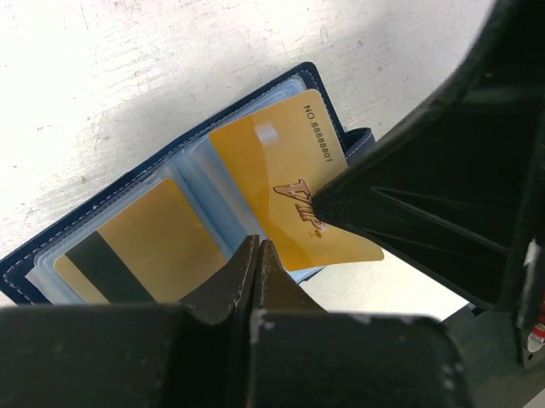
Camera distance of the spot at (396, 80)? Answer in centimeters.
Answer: The depth is 18.4 centimeters.
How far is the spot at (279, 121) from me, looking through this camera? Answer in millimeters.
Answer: That's 136 millimeters.
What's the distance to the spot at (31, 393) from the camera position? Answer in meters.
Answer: Looks like 0.029 meters.
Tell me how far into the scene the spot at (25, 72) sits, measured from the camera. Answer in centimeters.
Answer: About 12.4 centimeters.
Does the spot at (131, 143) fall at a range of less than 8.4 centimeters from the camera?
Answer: No.
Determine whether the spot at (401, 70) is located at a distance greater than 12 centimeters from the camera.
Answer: Yes.
